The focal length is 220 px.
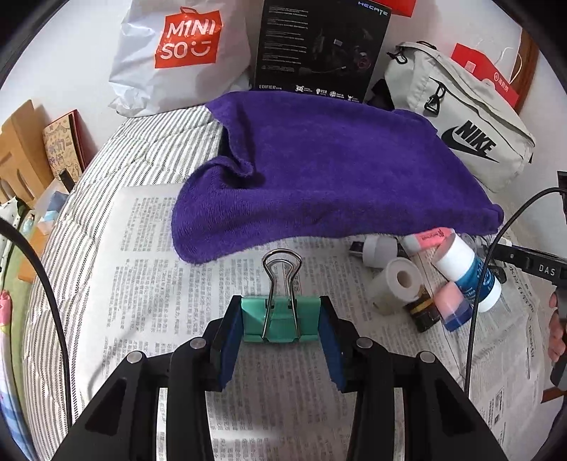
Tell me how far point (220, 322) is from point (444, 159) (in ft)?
1.209

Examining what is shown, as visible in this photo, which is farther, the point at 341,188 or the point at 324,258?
the point at 341,188

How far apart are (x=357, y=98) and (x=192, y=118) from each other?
30.0cm

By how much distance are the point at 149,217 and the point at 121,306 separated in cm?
7.4

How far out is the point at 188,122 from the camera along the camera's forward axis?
0.805 feet

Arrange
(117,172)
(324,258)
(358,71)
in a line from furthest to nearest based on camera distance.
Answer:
(358,71)
(117,172)
(324,258)

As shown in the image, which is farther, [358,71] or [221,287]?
[358,71]

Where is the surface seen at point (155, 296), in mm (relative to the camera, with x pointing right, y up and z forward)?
(-81, -32, 121)

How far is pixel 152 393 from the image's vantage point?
2.17 inches

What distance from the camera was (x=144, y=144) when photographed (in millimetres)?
215

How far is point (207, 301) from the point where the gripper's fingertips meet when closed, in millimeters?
45

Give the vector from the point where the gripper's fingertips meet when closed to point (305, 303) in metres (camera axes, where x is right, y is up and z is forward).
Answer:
(0.013, 0.006, -0.025)

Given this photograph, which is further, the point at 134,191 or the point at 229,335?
the point at 134,191

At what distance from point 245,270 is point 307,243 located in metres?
0.049

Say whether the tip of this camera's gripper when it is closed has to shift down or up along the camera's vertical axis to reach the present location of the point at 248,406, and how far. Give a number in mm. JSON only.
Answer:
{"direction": "down", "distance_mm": 52}

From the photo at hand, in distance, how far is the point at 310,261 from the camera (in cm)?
15.1

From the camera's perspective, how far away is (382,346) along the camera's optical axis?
0.227 feet

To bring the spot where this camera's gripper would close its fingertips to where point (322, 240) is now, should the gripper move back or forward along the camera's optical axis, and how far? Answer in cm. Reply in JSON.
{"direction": "forward", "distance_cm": 3.0}

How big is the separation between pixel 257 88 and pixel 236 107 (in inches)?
6.12

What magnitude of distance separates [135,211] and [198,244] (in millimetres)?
75

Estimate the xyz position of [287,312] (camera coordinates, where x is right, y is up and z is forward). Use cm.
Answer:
(0.3, -3.3, 10.6)

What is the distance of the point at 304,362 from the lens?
111mm

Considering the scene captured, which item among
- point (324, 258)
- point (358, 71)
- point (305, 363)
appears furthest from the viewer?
point (358, 71)

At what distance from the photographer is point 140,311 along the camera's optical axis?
114 millimetres

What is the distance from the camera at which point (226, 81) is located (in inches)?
10.22

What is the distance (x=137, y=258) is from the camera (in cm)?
13.3

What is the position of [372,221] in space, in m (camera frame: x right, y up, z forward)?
(0.070, 0.019, 0.153)
